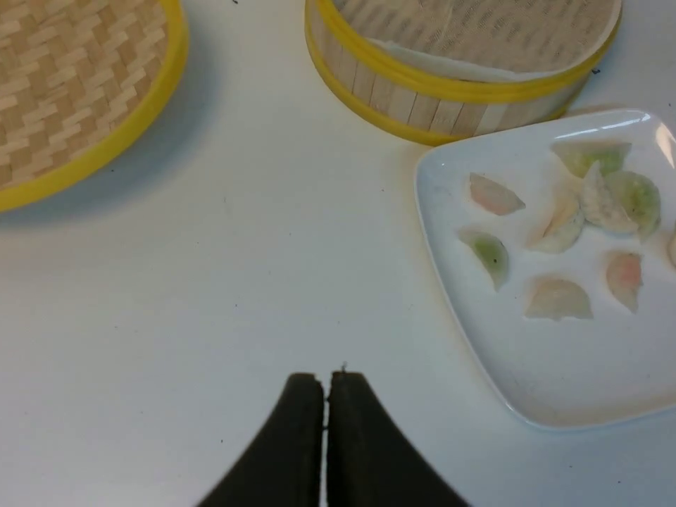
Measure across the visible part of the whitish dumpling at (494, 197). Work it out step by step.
Actual size ≈ 4.3 cm
Edges: (470, 185), (518, 209)
Size in the image = √((518 − 470)² + (209 − 185)²) = 54 px
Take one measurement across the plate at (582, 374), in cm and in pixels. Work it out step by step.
Actual size ≈ 24.1 cm
Edges: (553, 121), (640, 415)
Size in the image = √((640 − 553)² + (415 − 121)²) = 307 px
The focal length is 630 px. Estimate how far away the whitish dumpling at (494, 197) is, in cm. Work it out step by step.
Distance = focal length × actual size ÷ size in the image = 630 × 4.3 ÷ 54 = 50.2 cm
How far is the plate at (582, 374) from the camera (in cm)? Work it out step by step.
Distance = focal length × actual size ÷ size in the image = 630 × 24.1 ÷ 307 = 49.5 cm
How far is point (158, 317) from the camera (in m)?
0.453
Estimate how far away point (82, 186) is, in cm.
49.6
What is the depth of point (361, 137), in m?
0.533
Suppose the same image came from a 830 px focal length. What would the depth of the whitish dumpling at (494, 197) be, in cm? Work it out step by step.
Distance = focal length × actual size ÷ size in the image = 830 × 4.3 ÷ 54 = 66.1 cm
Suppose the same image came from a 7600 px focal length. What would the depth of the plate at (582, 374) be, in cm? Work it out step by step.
Distance = focal length × actual size ÷ size in the image = 7600 × 24.1 ÷ 307 = 596.6 cm
